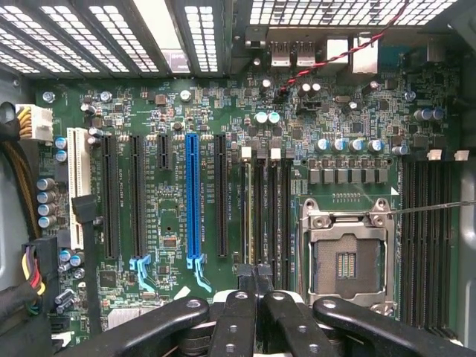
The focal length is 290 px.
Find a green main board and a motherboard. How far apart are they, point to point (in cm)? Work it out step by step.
Green main board: at (224, 105), depth: about 22.0 cm
Motherboard: at (213, 176), depth: about 22.2 cm
Difference across the image: about 5.4 cm
Depth difference = 22.2 - 22.0 = 0.2 cm
Straight-line distance = sqrt(difference across the image^2 + depth difference^2) = sqrt(5.4^2 + 0.2^2) = 5.4 cm
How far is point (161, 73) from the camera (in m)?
0.207
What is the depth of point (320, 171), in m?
0.222
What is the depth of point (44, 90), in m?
0.215
